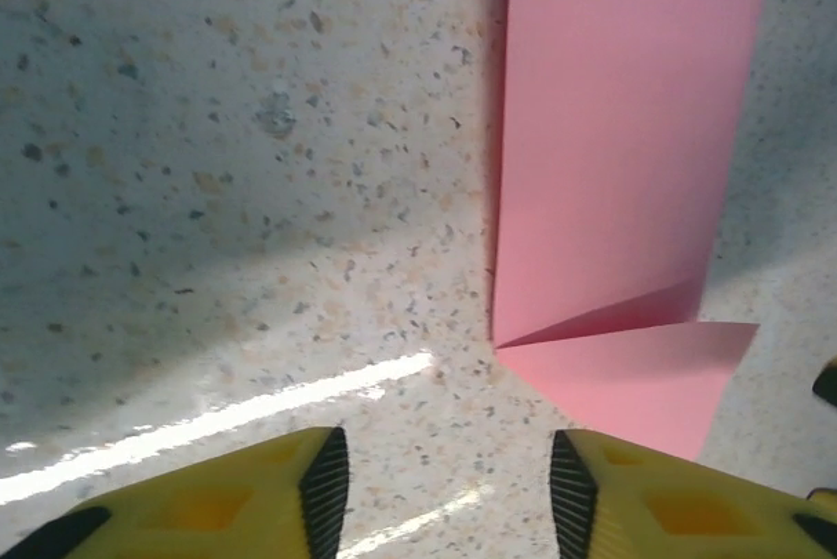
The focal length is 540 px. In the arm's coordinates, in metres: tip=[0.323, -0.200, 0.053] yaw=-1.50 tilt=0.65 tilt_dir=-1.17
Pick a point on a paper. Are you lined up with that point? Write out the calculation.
Paper: pixel (629, 61)
Spot straight below the gripper: (342, 361)
Gap right in the picture ≈ 0.093 m
Gap up in the picture ≈ 0.072 m
Picture right, in the arm's axes = (cos(yaw), sin(yaw)) = (cos(-1.50), sin(-1.50)) = (0.071, -0.997)
Picture up, in the arm's axes = (-sin(yaw), cos(yaw)) = (0.997, 0.071)
Move = gap right × picture right + gap up × picture up = 0.093 × (0.071, -0.997) + 0.072 × (0.997, 0.071) = (0.078, -0.088) m
New position = tip + move = (0.323, -0.200) + (0.078, -0.088) = (0.401, -0.288) m
Length of the move = √(0.078² + (-0.088)²) = 0.118 m
Lined up (within 0.02 m)? 0.118 ≥ 0.02, so no
